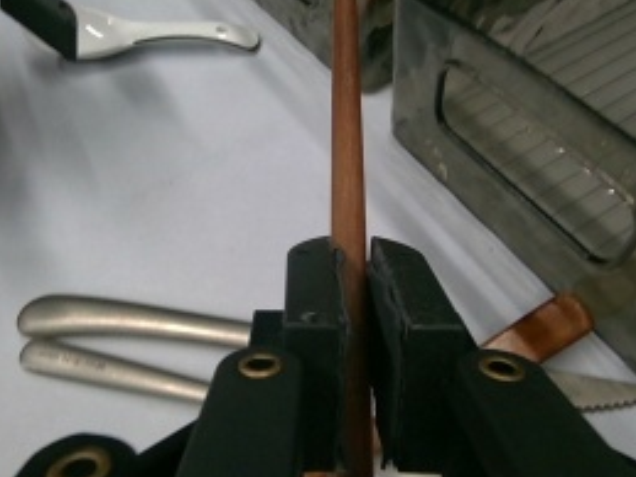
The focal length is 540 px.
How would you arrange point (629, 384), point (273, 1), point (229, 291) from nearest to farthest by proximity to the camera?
point (629, 384) < point (229, 291) < point (273, 1)

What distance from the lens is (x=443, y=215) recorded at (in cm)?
22.0

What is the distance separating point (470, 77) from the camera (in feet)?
0.580

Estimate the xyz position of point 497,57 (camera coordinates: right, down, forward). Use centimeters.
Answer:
(5.3, -5.4, 16.1)

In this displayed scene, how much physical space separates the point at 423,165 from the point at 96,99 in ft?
0.591

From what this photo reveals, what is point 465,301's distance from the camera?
0.648 ft

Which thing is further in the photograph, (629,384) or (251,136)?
(251,136)

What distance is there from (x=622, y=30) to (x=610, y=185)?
0.171 meters

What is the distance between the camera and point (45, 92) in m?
0.295

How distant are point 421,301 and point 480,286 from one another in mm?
132

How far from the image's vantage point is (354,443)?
8.3 cm

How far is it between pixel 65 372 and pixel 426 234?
147mm

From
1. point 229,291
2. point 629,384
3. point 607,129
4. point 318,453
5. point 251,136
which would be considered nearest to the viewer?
point 318,453

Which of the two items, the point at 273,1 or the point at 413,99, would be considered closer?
the point at 413,99

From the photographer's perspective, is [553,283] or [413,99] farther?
[413,99]

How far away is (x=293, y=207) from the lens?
0.756 ft

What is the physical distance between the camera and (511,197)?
0.618 feet

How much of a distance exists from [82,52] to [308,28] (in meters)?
0.131

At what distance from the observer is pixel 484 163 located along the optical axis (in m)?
0.194

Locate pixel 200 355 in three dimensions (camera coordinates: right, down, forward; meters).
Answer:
(-0.043, 0.043, 0.194)

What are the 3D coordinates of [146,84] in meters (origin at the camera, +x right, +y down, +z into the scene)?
(-0.094, -0.084, 0.289)

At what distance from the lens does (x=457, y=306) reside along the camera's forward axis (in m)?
0.197
